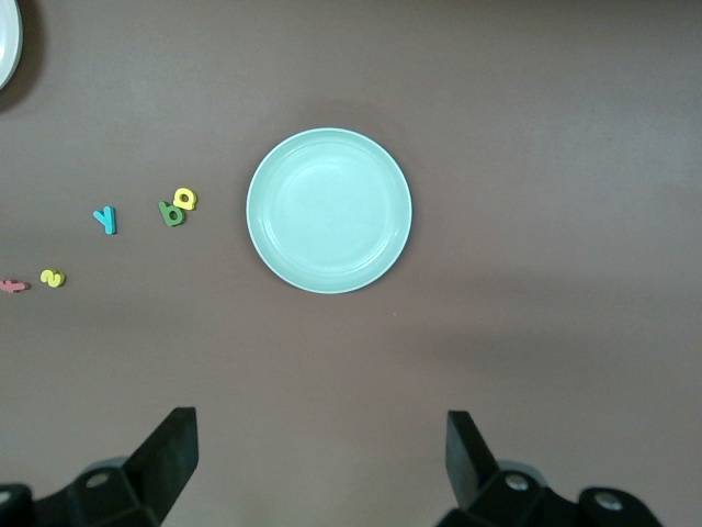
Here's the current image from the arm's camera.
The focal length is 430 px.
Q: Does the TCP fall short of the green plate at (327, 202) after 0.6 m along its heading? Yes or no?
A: No
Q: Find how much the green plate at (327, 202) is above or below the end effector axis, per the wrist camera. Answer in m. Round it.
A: Up 0.09 m
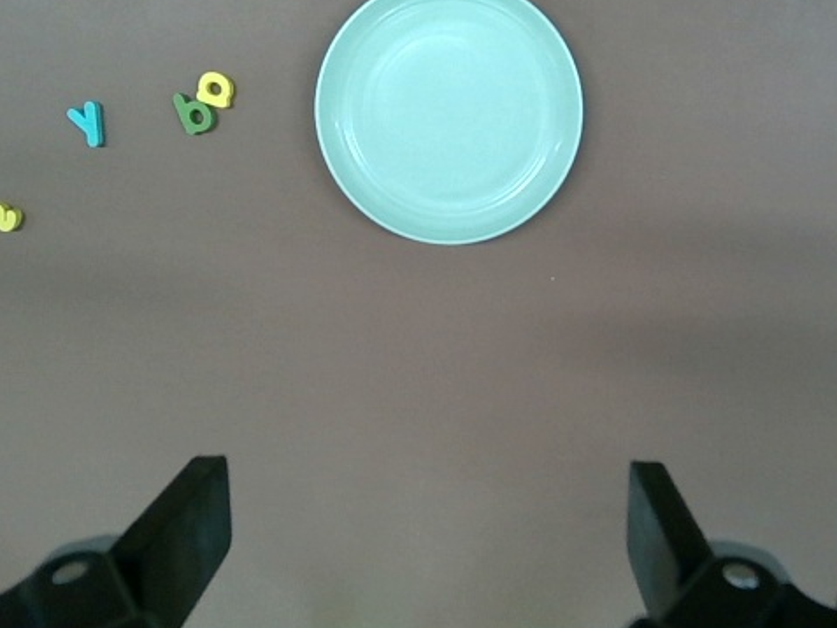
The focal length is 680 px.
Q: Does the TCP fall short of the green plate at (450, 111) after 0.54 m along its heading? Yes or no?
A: No
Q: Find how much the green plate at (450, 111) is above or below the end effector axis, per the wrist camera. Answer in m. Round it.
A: Up 0.11 m
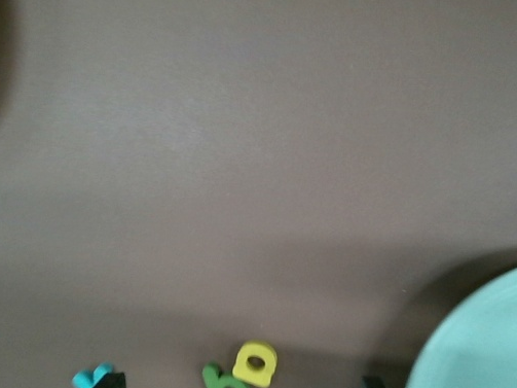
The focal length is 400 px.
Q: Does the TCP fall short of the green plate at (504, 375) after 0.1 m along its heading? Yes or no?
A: No
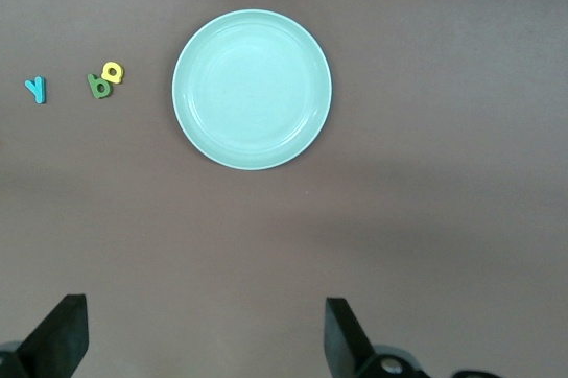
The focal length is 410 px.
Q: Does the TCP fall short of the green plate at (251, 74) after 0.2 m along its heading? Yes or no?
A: Yes
